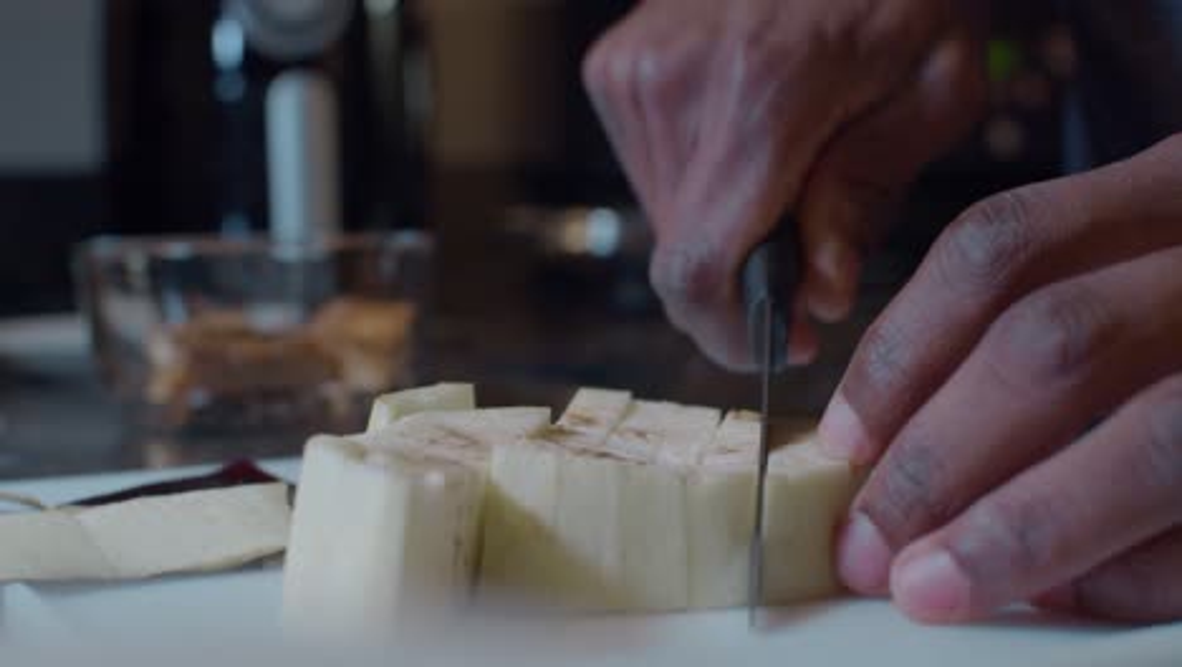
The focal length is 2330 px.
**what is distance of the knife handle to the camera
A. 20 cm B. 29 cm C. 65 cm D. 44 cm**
D. 44 cm

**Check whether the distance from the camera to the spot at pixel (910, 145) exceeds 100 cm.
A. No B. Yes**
A. No

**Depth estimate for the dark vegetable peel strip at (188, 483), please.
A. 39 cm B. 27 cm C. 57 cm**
A. 39 cm

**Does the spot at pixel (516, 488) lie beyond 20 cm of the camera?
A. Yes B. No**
A. Yes

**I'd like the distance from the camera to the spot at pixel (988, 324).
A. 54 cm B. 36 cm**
B. 36 cm

